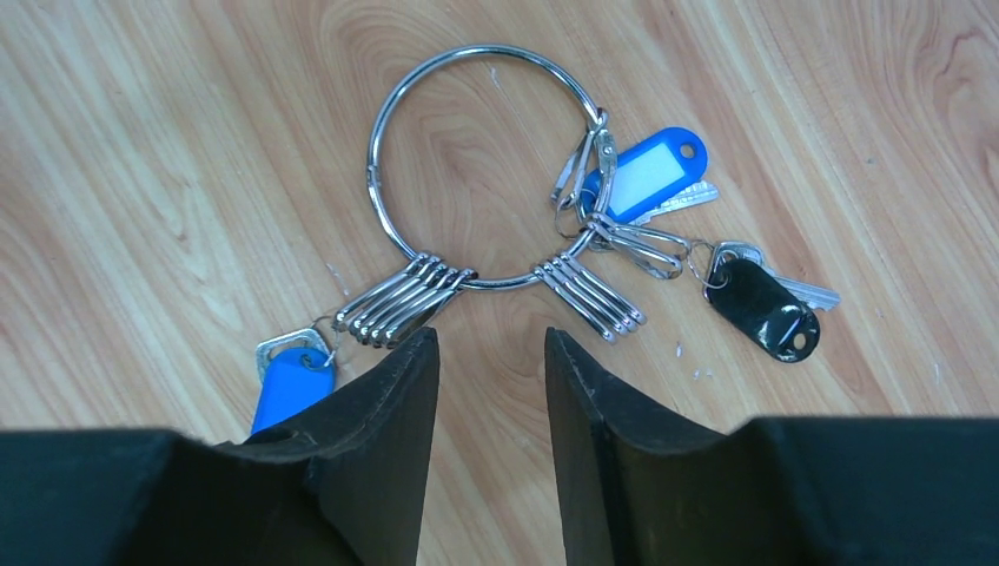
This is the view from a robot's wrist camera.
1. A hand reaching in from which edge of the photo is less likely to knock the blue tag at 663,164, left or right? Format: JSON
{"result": "left"}
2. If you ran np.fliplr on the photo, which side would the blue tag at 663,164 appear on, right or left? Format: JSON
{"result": "left"}
